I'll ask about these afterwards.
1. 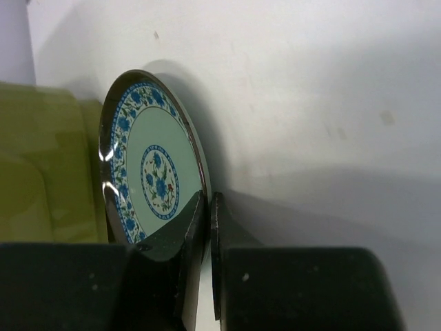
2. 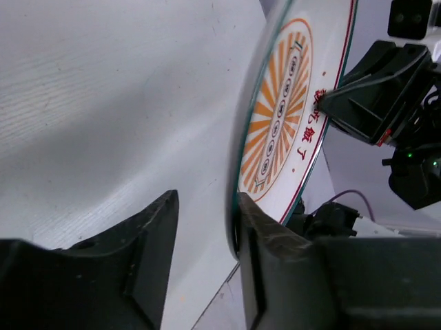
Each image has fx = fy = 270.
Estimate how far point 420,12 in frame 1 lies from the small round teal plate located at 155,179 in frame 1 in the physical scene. 6.4 inches.
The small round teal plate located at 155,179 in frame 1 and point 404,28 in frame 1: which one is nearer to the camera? Point 404,28 in frame 1.
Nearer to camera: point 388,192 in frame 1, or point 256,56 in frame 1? Point 388,192 in frame 1.
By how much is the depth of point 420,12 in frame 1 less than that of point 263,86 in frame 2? 3.1 inches.
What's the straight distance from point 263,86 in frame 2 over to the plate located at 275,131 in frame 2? 1.8 inches.
